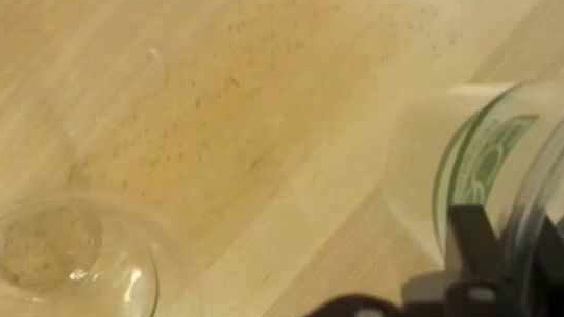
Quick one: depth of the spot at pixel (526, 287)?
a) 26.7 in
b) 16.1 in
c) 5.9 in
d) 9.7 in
c
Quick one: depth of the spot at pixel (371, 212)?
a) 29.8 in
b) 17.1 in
b
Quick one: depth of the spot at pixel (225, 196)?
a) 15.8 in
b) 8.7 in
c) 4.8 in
a
